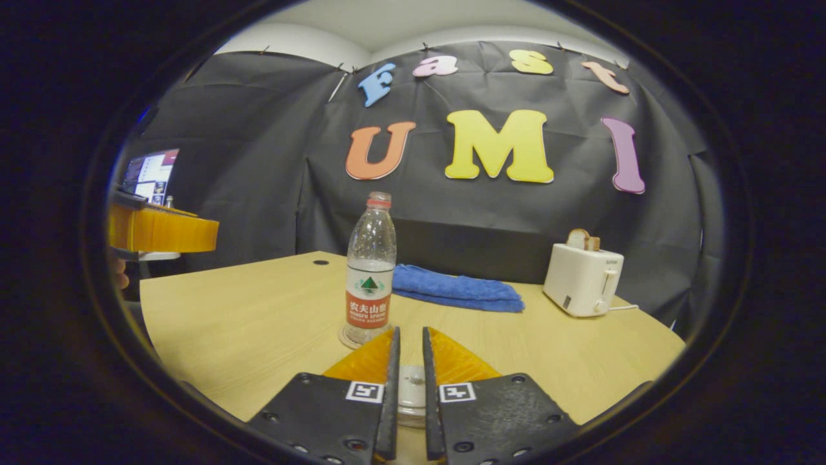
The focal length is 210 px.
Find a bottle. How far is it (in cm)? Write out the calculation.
Location: (371, 250)
Opposite edges: (347, 268), (392, 272)
Size in pixels = √((392 − 347)² + (272 − 268)²) = 45 px
Physical size ≈ 5.4 cm
Depth = focal length × physical size / size in pixels = 210 × 5.4 / 45 = 25.2 cm
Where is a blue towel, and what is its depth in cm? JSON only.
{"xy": [483, 294], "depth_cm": 42.9}
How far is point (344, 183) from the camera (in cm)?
83.2
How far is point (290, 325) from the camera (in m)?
0.260
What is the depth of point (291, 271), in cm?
53.8
